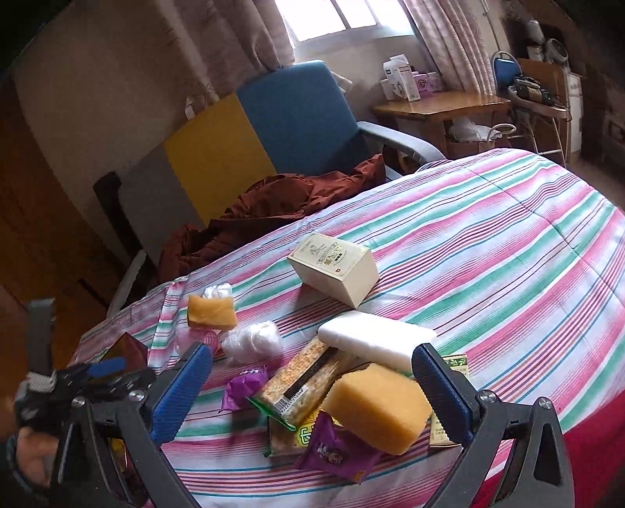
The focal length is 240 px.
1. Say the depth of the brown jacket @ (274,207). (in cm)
55.2 cm
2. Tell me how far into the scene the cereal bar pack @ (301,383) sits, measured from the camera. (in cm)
19.9 cm
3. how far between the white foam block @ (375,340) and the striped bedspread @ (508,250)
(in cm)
21.7 cm
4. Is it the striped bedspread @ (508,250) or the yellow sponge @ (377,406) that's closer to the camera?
the yellow sponge
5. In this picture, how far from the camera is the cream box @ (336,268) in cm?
25.9 cm
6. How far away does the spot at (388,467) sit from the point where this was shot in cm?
14.1 cm
